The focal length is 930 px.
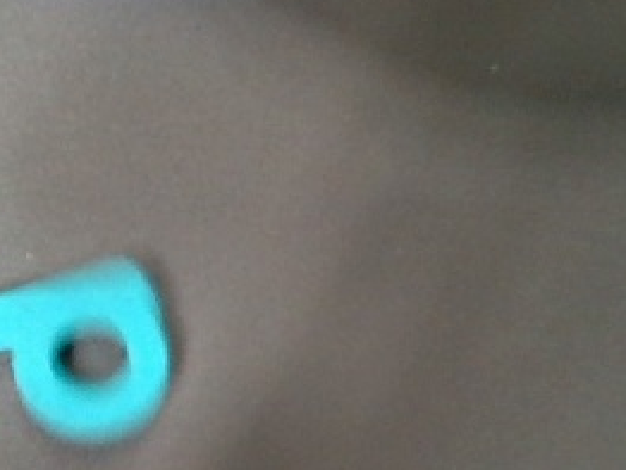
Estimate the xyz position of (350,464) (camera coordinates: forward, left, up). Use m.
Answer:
(0.152, -0.006, -0.038)

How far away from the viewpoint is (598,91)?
0.16 metres

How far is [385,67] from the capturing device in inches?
5.98

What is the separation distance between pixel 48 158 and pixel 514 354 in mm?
82

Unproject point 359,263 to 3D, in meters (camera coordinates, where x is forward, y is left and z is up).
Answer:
(0.152, -0.007, -0.005)

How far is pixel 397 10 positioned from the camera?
152 mm

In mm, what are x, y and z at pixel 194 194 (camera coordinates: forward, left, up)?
(149, 19, 6)

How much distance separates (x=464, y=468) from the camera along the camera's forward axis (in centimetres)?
15.4

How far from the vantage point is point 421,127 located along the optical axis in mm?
153

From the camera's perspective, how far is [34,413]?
0.478ft

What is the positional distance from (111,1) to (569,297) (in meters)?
0.09

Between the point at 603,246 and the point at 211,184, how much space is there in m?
0.07

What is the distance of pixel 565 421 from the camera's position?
0.16 meters

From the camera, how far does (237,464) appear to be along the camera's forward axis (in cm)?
14.9

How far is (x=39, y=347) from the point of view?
143 millimetres

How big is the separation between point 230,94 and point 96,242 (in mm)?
32
